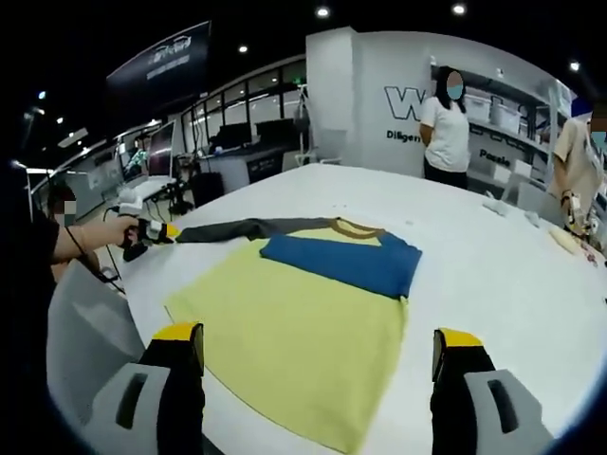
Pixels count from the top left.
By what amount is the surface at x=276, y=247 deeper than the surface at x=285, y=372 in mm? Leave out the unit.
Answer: 220
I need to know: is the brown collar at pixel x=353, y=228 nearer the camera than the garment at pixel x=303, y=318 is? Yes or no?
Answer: No
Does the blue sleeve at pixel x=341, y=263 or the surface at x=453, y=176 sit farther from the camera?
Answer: surface at x=453, y=176
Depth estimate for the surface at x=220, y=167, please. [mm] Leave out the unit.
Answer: 2282
